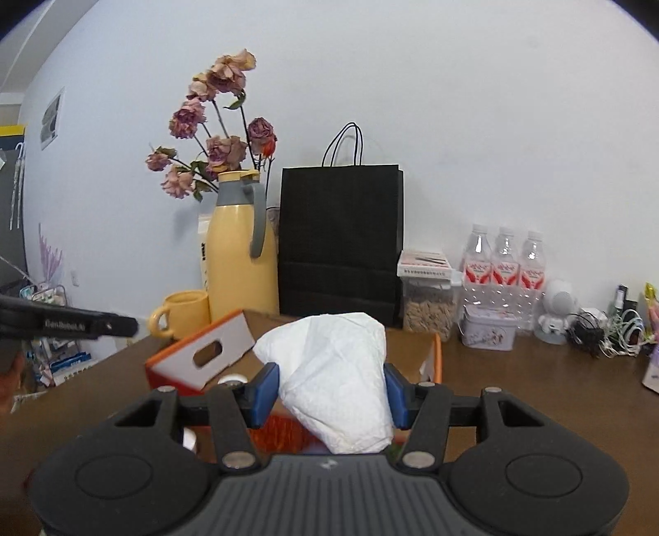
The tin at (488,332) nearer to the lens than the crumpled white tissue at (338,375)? No.
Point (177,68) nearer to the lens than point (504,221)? No.
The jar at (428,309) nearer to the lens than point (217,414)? No.
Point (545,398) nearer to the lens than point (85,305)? Yes.
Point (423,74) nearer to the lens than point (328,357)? No.
